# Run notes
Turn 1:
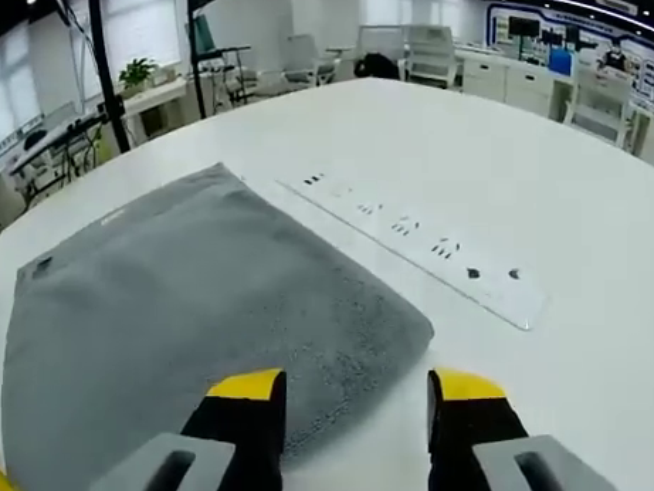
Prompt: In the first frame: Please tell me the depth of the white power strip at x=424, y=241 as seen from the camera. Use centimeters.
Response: approximately 23.2 cm

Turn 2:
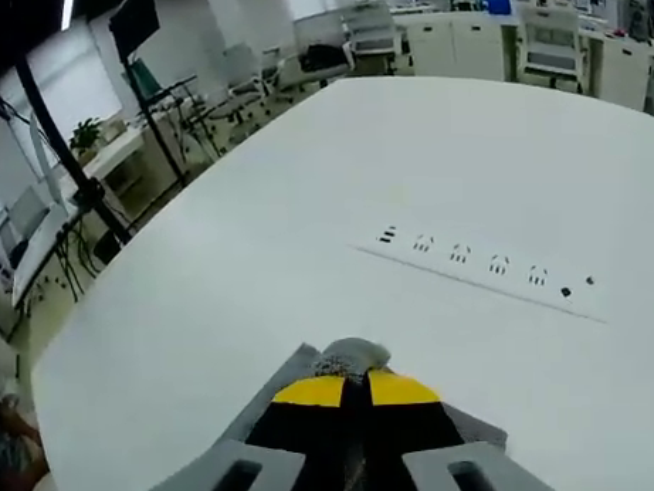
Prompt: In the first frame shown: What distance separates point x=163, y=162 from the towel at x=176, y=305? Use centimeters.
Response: approximately 35.4 cm

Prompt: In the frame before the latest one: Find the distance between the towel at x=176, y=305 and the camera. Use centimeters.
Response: approximately 20.4 cm

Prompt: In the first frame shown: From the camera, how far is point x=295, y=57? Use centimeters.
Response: approximately 284.9 cm

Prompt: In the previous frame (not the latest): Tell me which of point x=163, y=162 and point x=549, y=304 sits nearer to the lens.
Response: point x=549, y=304

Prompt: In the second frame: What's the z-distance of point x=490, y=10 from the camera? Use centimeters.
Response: approximately 186.9 cm

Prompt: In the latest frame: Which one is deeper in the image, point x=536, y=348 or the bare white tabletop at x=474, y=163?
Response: the bare white tabletop at x=474, y=163

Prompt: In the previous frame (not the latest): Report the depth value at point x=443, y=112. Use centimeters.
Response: approximately 51.7 cm

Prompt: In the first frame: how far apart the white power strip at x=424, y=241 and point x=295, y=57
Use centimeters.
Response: approximately 336.9 cm

